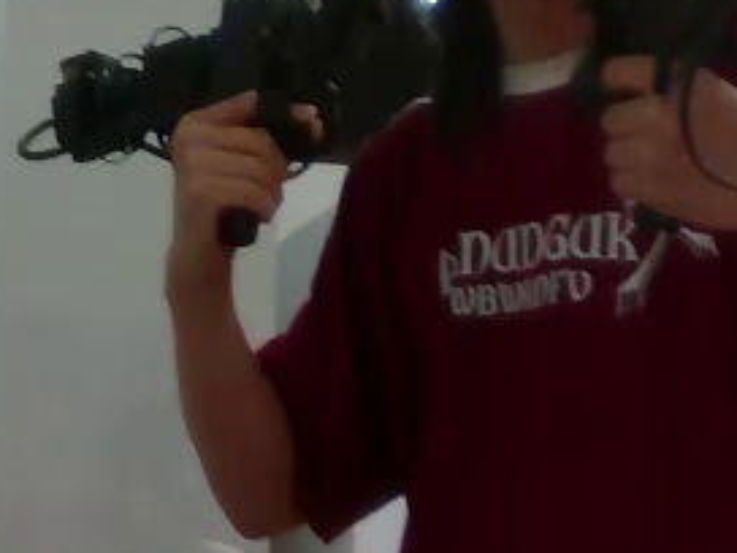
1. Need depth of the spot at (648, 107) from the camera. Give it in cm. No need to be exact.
About 88 cm.
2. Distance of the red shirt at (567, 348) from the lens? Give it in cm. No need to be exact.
About 107 cm.
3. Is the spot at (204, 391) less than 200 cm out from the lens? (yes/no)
Yes.
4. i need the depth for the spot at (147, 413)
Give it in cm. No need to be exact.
About 172 cm.
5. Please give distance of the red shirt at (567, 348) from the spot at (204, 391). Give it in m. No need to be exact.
About 0.26 m.
